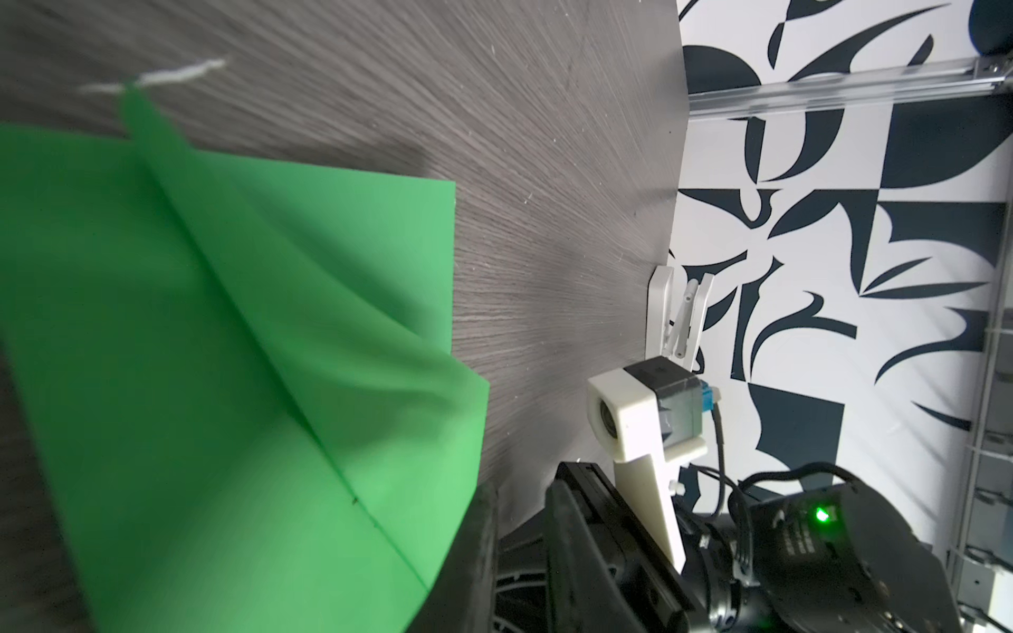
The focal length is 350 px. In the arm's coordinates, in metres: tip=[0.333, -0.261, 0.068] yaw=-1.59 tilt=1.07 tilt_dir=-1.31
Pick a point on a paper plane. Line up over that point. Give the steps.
Paper plane: at (219, 356)
Where the gripper would land: (377, 446)
Offset right in the picture: about -0.038 m
Offset up in the picture: about 0.042 m
Picture right, in the arm's axes = (cos(yaw), sin(yaw)) = (cos(-1.59), sin(-1.59)) = (-0.019, -1.000)
Picture up, in the arm's axes = (-sin(yaw), cos(yaw)) = (1.000, -0.019)
Move = offset right * picture right + offset up * picture up = -0.038 * (-0.019, -1.000) + 0.042 * (1.000, -0.019) = (0.043, 0.037) m
Target = tip + move = (0.333, -0.261) + (0.043, 0.037) = (0.376, -0.224) m
Distance to move = sqrt(0.043^2 + 0.037^2) = 0.057 m
Already lined up (within 0.02 m)? 0.057 >= 0.02, so no
